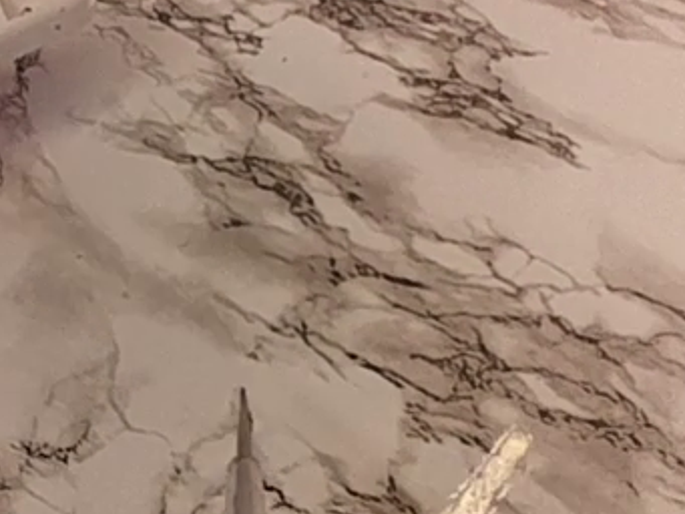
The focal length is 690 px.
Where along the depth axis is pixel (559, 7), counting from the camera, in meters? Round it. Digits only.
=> 0.27
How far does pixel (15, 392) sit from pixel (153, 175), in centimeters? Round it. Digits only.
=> 8
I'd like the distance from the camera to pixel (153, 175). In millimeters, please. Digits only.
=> 212
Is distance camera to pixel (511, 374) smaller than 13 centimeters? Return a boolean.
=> false
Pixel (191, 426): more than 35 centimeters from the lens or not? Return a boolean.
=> false
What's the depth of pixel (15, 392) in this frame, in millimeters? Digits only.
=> 168
